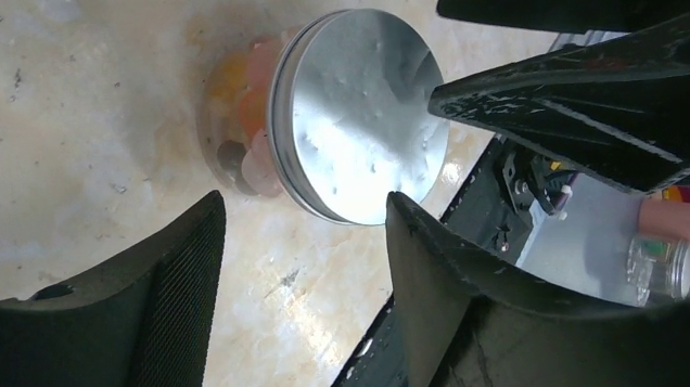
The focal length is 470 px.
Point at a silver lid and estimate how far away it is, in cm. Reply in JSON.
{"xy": [365, 127], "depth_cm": 17.4}
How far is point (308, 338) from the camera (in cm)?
26.0
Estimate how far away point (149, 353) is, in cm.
7.4
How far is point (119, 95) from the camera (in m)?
0.18
